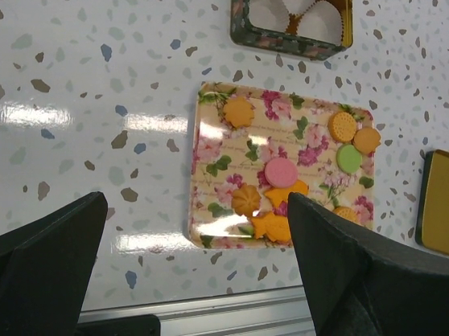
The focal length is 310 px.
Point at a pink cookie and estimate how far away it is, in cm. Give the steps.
Position in the image: (282, 174)
Opposite edges: (265, 172), (297, 172)
Span in the image = 297 - 265 = 32 px
Real span: about 4.4 cm
Distance = focal length * real span / span in the image = 310 * 4.4 / 32 = 42.6 cm
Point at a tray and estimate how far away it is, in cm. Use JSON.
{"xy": [289, 129], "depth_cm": 45.5}
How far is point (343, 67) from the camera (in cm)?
50.6
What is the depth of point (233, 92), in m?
0.426
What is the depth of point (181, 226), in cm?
39.4
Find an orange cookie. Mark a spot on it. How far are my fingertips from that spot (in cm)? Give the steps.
Where the fingertips would meet: pixel (195, 197), depth: about 14.8 cm
Orange cookie: pixel (342, 123), depth: about 47.7 cm
Ahead = object depth - fingertip depth = 47.7 - 14.8 = 32.9 cm
Right of the fingertips: about 20.6 cm
Down from the fingertips: about -5.8 cm
Distance = sqrt(ahead^2 + right^2 + down^2) = sqrt(32.9^2 + 20.6^2 + (-5.8)^2) = 39.2 cm
